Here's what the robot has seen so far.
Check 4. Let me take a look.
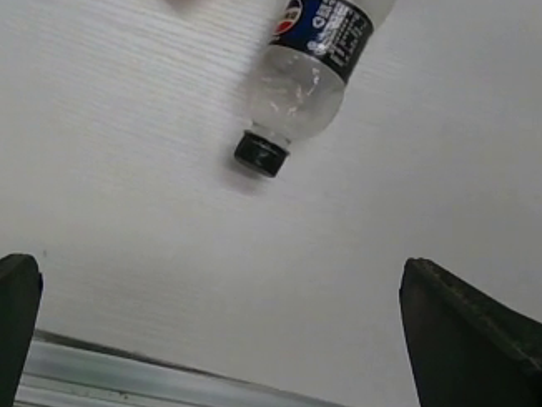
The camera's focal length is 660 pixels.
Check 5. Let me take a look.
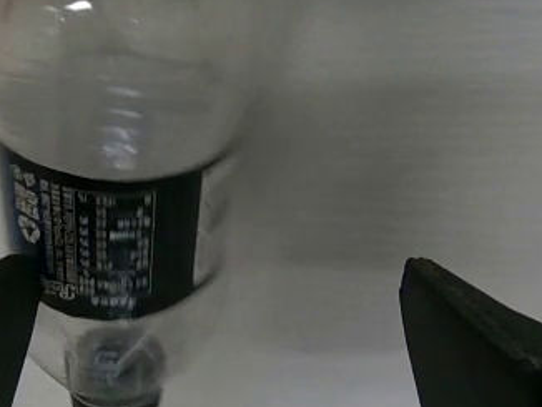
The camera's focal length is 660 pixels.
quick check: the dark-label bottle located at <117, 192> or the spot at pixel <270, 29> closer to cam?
the dark-label bottle located at <117, 192>
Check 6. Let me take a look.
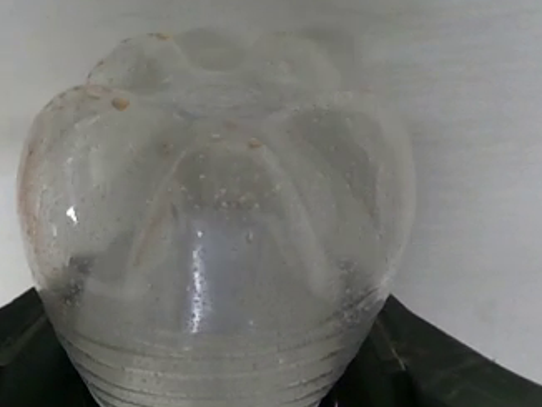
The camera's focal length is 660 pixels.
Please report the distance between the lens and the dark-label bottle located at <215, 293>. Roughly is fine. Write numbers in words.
one hundred two millimetres
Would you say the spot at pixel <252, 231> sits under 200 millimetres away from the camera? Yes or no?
yes
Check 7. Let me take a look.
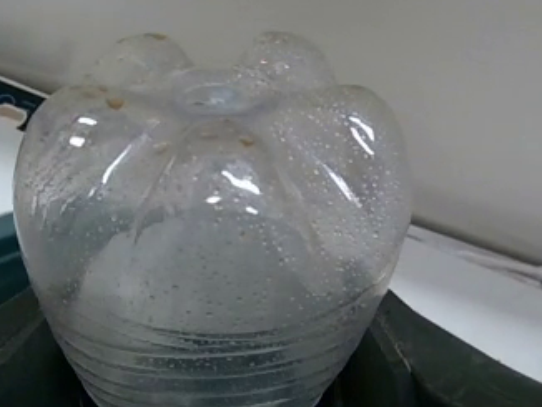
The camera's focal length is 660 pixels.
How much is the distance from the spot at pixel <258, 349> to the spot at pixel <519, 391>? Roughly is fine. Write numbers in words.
thirty-six millimetres
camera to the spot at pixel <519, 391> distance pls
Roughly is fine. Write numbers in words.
seventy-four millimetres
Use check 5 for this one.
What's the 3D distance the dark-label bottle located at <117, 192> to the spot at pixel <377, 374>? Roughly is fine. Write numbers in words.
one hundred forty-one millimetres
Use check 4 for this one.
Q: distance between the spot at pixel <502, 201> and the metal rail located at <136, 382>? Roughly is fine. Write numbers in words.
two hundred eighty millimetres
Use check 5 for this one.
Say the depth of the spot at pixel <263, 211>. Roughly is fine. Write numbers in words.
two hundred millimetres
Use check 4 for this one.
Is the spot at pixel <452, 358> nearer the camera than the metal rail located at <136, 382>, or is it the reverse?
the spot at pixel <452, 358>
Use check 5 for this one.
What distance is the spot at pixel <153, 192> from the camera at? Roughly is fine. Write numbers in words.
one hundred thirty millimetres
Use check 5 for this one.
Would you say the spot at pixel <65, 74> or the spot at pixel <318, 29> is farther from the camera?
the spot at pixel <318, 29>
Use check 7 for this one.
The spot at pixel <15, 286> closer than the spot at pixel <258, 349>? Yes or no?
no
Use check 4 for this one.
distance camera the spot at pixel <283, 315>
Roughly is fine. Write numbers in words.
four hundred thirty-two millimetres
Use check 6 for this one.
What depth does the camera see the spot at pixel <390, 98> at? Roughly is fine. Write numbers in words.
one hundred forty-nine millimetres
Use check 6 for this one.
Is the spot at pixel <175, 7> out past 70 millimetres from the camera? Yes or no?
yes
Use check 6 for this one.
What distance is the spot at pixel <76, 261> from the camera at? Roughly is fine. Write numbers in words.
one hundred thirteen millimetres
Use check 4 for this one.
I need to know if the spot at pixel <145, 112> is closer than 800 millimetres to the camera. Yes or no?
yes
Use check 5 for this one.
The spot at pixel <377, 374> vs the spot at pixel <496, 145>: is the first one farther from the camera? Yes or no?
yes
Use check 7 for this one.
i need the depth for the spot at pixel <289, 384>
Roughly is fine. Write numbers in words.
one hundred millimetres
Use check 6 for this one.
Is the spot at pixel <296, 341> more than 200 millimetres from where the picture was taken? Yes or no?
no
